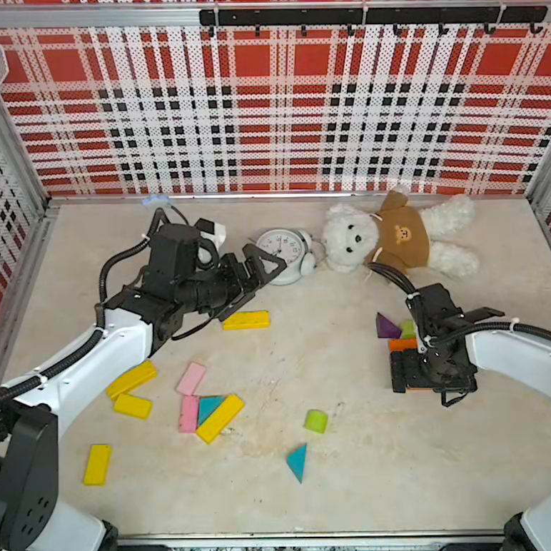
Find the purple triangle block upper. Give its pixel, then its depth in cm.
(385, 330), 98.2 cm
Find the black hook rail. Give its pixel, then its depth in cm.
(490, 17), 89.3 cm
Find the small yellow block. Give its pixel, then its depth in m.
(131, 407), 0.907 m
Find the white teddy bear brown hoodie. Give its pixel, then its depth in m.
(403, 234), 1.063 m
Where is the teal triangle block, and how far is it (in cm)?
(297, 459), 84.8 cm
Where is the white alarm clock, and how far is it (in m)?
(292, 247), 1.090 m
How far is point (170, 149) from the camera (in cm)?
118.3
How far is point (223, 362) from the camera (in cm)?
96.7
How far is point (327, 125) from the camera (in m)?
1.143
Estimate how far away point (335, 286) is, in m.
1.083
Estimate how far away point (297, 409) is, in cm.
91.3
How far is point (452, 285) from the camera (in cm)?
106.7
